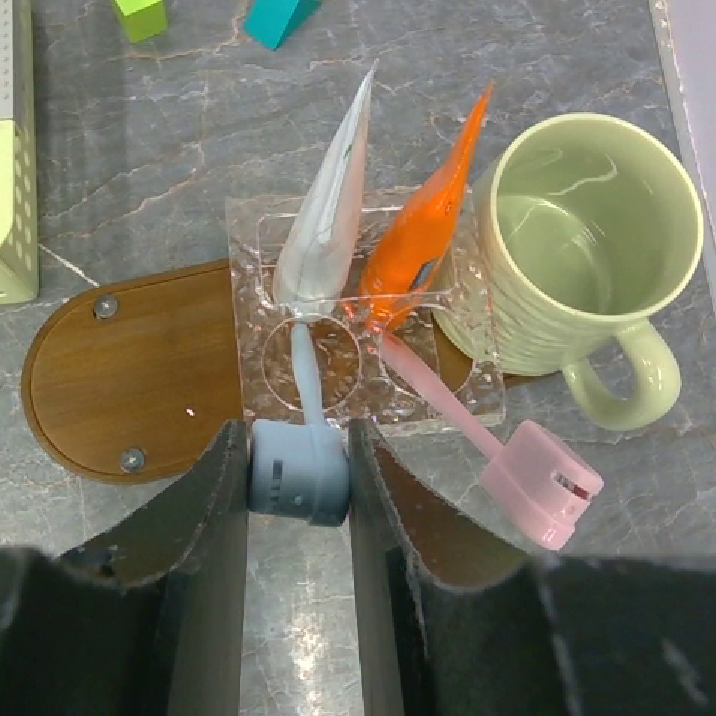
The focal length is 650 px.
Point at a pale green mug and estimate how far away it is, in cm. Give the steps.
Pixel: (587, 199)
Edges: (587, 114), (587, 415)
Size in pixels = 415 - 114 = 301 px
Actual size: about 13.6 cm
Distance from the camera = focal length * actual size / size in pixels = 650 * 13.6 / 301 = 29.4 cm
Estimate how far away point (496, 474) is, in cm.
16.9
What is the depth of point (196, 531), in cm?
8.3
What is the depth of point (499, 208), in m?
0.344
